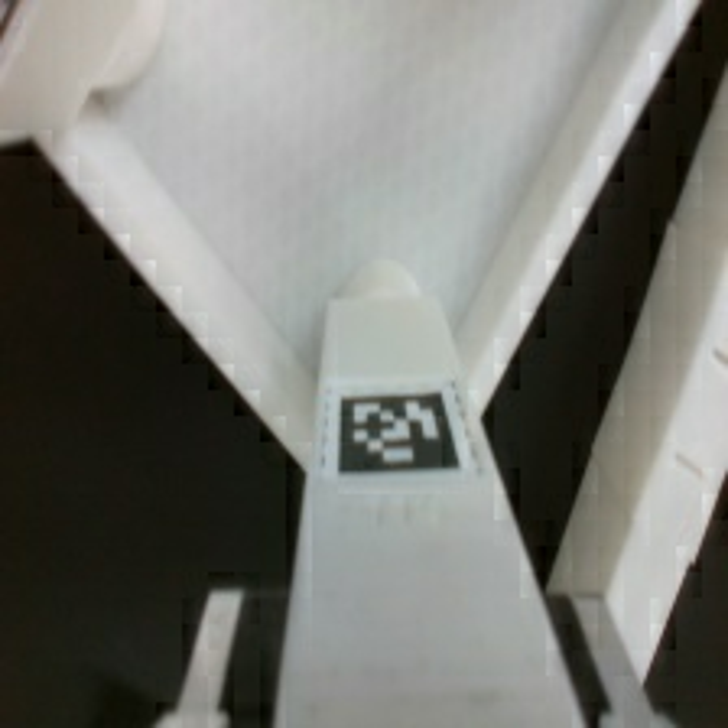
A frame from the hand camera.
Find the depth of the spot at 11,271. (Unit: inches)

6.6 in

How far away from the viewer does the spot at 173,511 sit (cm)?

18.5 cm

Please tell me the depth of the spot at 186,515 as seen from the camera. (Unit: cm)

18.6 cm

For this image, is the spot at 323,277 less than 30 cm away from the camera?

Yep

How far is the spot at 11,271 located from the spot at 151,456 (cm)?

5.5 cm

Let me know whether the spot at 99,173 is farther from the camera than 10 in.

Nope

